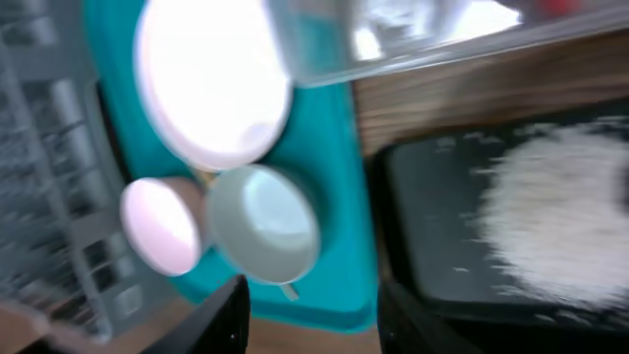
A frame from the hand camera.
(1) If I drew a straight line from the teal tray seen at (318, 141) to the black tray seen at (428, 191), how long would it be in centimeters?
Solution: 10.5 centimetres
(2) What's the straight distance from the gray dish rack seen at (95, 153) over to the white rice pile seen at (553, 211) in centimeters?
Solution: 45.9 centimetres
